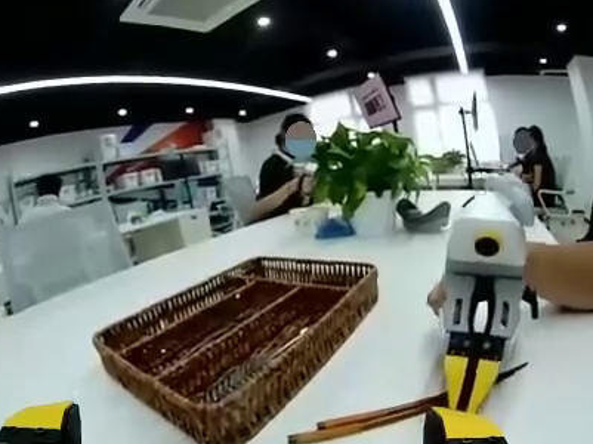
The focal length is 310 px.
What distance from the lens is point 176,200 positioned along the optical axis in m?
4.281

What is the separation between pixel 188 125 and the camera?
5.452 metres

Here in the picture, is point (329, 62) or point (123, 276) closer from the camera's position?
point (123, 276)

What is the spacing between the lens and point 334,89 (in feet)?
17.259

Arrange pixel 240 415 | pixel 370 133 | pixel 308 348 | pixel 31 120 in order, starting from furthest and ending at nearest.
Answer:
1. pixel 31 120
2. pixel 370 133
3. pixel 308 348
4. pixel 240 415

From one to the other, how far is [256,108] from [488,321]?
6.009 meters

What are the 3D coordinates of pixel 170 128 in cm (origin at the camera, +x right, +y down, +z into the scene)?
(-223.8, -177.5, 521.3)

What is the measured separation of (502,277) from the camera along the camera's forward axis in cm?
23.0

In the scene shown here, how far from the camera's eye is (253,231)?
4.115 ft

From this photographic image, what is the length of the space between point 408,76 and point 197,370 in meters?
5.276

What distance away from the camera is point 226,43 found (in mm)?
3239

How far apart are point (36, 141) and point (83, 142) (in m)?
0.806

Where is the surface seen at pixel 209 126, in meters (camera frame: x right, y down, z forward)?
(-1.623, -1.867, 5.654)

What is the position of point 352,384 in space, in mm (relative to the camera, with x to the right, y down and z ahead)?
(58, 153, 268)

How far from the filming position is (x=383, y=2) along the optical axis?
8.898 ft

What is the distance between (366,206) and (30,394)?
838 millimetres

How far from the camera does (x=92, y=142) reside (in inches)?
159.66

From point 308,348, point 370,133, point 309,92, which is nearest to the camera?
point 308,348

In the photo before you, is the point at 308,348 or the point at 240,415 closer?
the point at 240,415

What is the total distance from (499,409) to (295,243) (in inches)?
29.97

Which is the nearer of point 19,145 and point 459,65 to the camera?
point 19,145

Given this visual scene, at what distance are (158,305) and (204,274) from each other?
0.307 meters

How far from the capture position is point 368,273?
1.390 ft
